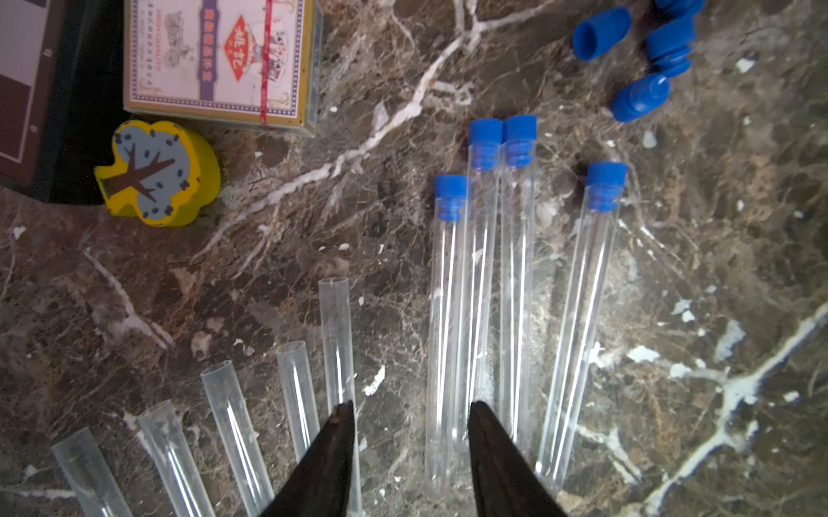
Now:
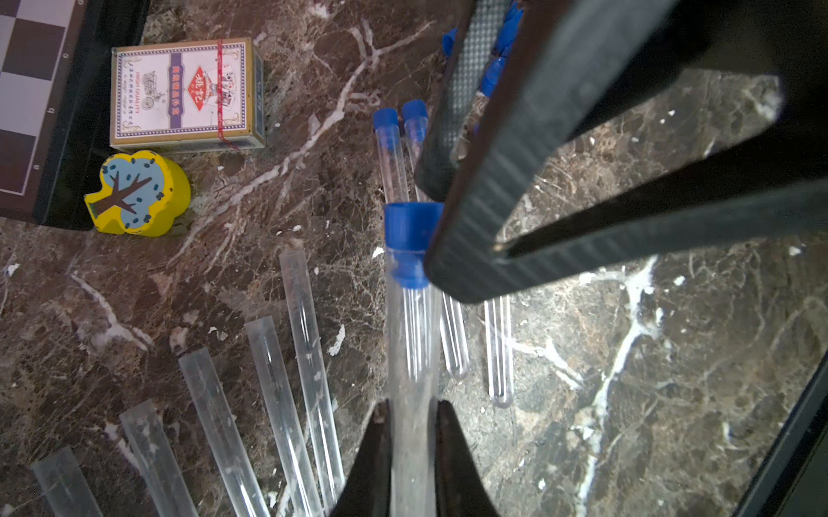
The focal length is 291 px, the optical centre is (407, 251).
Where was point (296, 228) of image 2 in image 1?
[344, 246]
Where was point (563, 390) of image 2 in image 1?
[616, 481]
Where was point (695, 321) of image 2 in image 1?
[793, 443]
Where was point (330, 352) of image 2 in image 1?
[365, 391]
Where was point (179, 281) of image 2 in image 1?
[204, 281]
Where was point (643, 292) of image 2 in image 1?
[742, 400]
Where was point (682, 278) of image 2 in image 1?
[795, 394]
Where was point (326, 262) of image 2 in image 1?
[374, 293]
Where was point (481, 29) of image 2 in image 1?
moved
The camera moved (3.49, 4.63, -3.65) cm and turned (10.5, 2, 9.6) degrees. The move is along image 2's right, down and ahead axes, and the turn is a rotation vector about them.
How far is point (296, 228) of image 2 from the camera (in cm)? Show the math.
Match in image 1: (344, 246)
Lens distortion: small
Corrected for the turn = (344, 246) rotated by (-10.5, -2, -9.6) degrees = (337, 312)
Parallax in y = 312 - 228 = 84 px
Pixels from centre = 312 - 251 = 61 px
Depth = (focal length · move down - pixels from centre · move ahead) / parallax = (291 · 4.63 - 61 · (-3.65)) / 84 = (1347.33 - (-222.65)) / 84 = 1569.98 / 84 = 18.7 cm
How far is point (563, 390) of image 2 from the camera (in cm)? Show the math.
Match in image 1: (616, 481)
Lens distortion: small, but non-square pixels can throw off triangulation
Depth ≈ 17.8 cm
